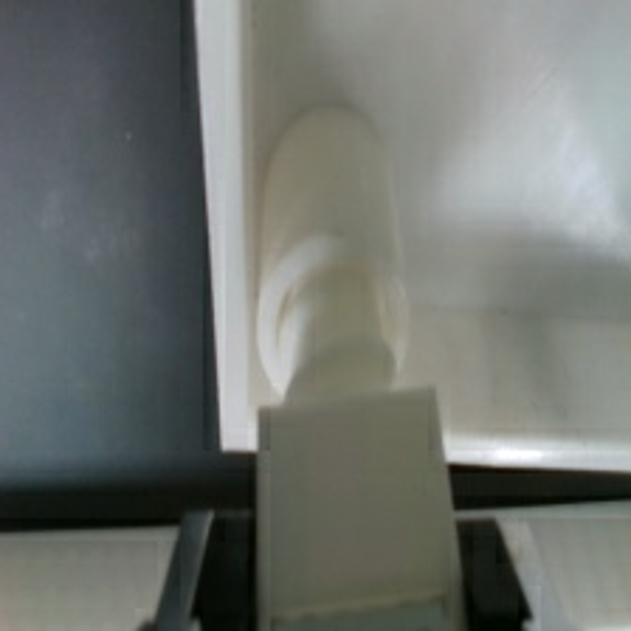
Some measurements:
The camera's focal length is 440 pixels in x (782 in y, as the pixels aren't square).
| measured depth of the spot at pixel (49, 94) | 10.7 cm |
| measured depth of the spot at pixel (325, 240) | 8.3 cm |
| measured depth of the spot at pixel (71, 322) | 13.8 cm |
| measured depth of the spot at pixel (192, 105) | 10.9 cm |
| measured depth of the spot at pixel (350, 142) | 8.8 cm |
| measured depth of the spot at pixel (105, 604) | 17.3 cm |
